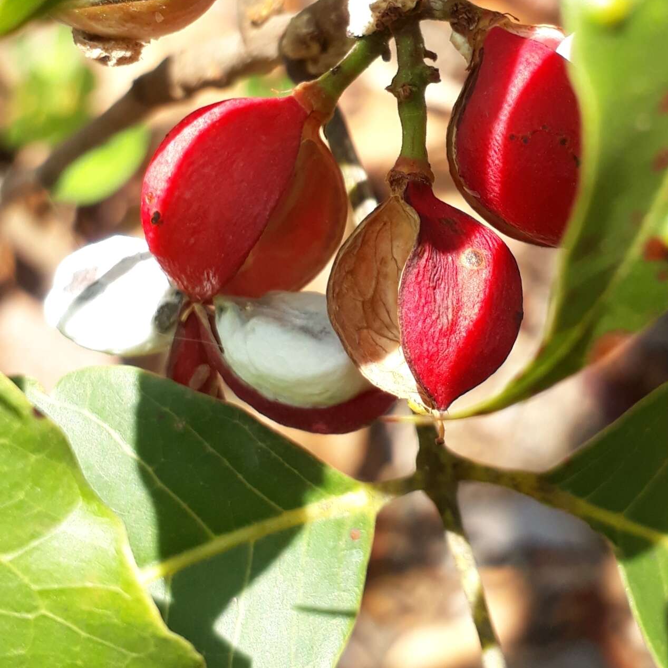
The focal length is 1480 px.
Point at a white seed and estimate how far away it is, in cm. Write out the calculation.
Location: (287, 348)
Edge pixels: (216, 303), (357, 394)
Size in the image = sqrt((357 - 216)^2 + (394 - 303)^2) = 168 px
Physical size: about 1.8 cm
Distance = focal length * physical size / size in the image = 1480 * 1.8 / 168 = 15.9 cm
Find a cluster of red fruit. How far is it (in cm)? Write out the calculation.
Location: (394, 260)
Edge pixels: (177, 331), (579, 153)
Size in the image = sqrt((579 - 177)^2 + (331 - 153)^2) = 440 px
Physical size: about 4.3 cm
Distance = focal length * physical size / size in the image = 1480 * 4.3 / 440 = 14.5 cm
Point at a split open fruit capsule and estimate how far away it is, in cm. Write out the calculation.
Location: (424, 298)
Edge pixels: (400, 183), (448, 406)
Size in the image = sqrt((448 - 400)^2 + (406 - 183)^2) = 228 px
Physical size: about 2.1 cm
Distance = focal length * physical size / size in the image = 1480 * 2.1 / 228 = 13.6 cm
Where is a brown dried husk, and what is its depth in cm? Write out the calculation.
Location: (376, 298)
Edge pixels: (376, 209), (378, 386)
Size in the image = sqrt((378 - 376)^2 + (386 - 209)^2) = 177 px
Physical size: about 1.8 cm
Distance = focal length * physical size / size in the image = 1480 * 1.8 / 177 = 15.1 cm
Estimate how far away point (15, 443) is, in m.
0.138
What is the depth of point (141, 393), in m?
0.167
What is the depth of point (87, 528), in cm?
13.9
